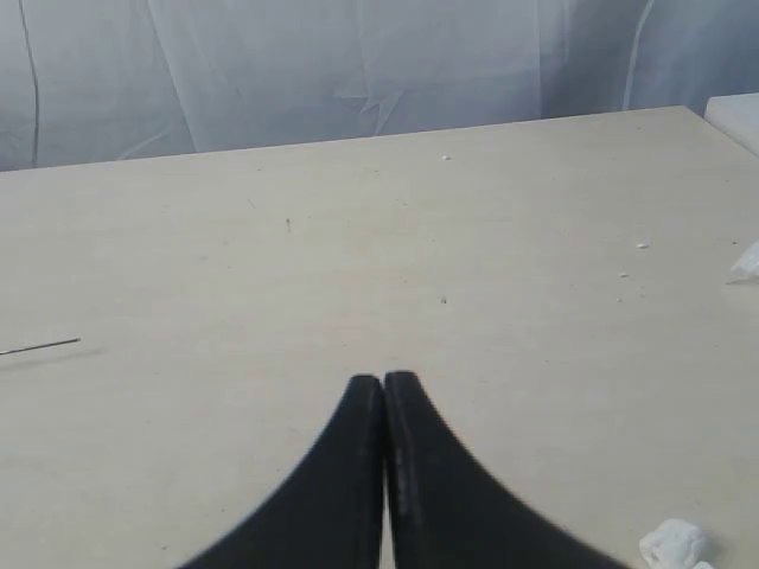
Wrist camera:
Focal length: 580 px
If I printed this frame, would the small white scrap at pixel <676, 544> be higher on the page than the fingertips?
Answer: no
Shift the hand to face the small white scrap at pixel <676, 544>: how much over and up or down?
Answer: 12.6 centimeters to the right, 12.6 centimeters down
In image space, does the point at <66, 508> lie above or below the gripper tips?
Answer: below
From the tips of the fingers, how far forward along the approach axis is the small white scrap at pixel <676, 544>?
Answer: 8.9 centimeters
